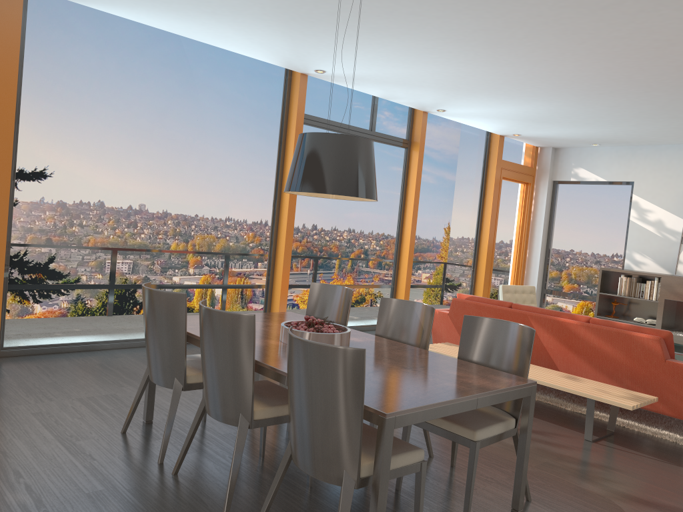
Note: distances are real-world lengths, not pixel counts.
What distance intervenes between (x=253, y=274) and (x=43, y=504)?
426 cm

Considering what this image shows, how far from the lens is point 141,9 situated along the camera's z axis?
5174 mm

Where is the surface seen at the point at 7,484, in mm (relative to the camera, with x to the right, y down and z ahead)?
(-1661, 1160, 2937)

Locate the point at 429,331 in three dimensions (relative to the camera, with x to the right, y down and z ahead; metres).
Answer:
(0.57, 0.52, 3.82)

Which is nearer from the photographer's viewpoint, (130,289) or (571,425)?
(571,425)

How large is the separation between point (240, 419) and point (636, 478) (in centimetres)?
262

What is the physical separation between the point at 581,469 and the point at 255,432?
2156 millimetres

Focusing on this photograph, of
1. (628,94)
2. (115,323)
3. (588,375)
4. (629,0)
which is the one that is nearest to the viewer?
(629,0)

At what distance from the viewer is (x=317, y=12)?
4.83 m

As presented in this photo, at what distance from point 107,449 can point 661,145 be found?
9.01 meters

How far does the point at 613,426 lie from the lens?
4.70 m

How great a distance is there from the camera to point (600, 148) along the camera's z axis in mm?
9908

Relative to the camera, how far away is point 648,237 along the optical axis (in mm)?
9289

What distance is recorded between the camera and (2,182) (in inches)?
193

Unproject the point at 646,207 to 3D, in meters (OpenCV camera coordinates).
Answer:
(4.81, -0.69, 9.33)

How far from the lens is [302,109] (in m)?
6.93

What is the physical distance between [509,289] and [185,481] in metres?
5.91

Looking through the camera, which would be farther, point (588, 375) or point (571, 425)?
point (588, 375)

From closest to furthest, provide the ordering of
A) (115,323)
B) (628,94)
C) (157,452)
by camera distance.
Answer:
(157,452)
(115,323)
(628,94)

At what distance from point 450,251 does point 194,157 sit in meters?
4.67

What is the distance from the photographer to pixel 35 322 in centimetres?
537

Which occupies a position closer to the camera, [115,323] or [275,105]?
[115,323]

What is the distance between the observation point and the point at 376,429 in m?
2.84
